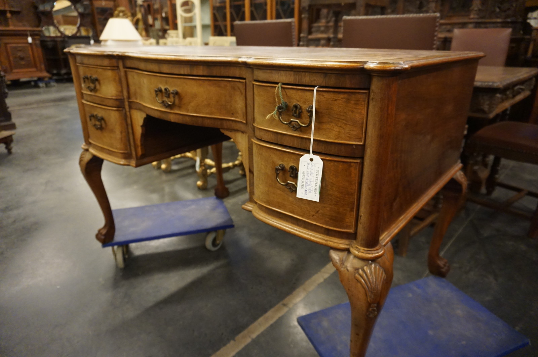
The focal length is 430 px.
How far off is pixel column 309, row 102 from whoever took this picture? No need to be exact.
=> 657 mm.
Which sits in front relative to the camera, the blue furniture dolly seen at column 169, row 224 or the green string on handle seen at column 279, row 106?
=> The green string on handle.
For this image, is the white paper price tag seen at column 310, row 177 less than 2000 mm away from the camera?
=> Yes.
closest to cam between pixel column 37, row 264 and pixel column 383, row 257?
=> Pixel column 383, row 257.
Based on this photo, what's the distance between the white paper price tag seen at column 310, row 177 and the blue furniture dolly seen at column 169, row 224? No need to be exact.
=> 806 mm.
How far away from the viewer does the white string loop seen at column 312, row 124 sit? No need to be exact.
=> 660 mm.
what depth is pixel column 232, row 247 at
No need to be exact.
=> 1453 mm.
